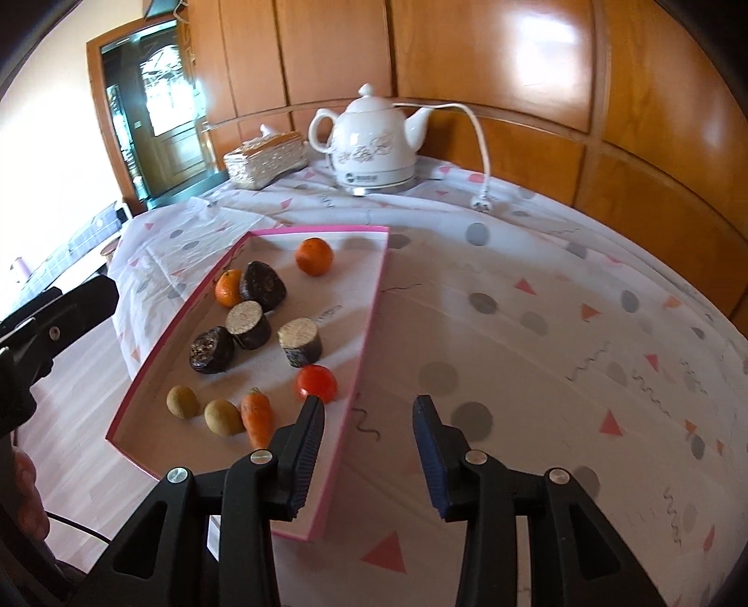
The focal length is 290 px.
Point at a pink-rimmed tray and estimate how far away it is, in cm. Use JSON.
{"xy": [339, 300], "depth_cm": 27.2}
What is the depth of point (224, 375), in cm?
22.2
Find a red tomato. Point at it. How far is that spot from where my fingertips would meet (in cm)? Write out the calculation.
Where the fingertips would meet: pixel (369, 405), depth ≈ 12.9 cm
Red tomato: pixel (315, 380), depth ≈ 18.6 cm
Ahead = object depth − fingertip depth = 18.6 − 12.9 = 5.7 cm
Right of the fingertips ≈ -3.5 cm
Down from the fingertips ≈ 0.0 cm
Straight-line distance = √(ahead² + right² + down²) = √(5.7² + (-3.5)² + 0.0²) = 6.7 cm
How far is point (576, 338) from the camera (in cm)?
22.7
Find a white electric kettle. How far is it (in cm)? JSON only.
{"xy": [372, 148], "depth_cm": 39.5}
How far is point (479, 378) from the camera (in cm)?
20.7
